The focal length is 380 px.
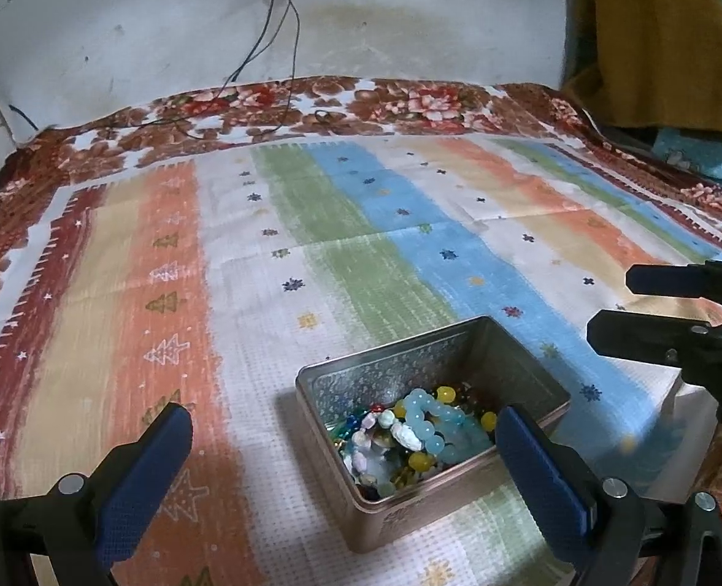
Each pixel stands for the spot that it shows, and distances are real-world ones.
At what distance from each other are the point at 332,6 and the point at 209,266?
102.5 centimetres

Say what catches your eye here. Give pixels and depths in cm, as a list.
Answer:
- stained white wall [122,22]: 73.4 cm
- open rectangular metal tin [434,432]: 22.1 cm

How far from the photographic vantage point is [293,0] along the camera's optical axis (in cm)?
88.5

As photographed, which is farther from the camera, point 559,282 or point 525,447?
point 559,282

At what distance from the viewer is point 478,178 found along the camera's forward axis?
2.180 feet

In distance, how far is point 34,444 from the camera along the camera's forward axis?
19.2cm

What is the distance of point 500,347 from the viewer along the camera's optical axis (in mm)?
248

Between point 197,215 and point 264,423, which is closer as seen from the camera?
point 264,423

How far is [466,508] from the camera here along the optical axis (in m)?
0.206

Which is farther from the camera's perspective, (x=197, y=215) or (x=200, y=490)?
(x=197, y=215)

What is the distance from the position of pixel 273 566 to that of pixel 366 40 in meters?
1.311

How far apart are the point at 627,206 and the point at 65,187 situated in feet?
3.952

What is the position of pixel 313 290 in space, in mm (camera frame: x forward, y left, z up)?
(378, 48, 2)

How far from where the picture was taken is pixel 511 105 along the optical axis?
1116 mm

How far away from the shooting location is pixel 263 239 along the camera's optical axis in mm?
453

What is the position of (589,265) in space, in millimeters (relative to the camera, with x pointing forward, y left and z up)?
(451, -315, 40)

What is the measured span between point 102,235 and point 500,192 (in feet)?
2.133

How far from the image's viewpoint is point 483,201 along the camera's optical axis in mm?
578
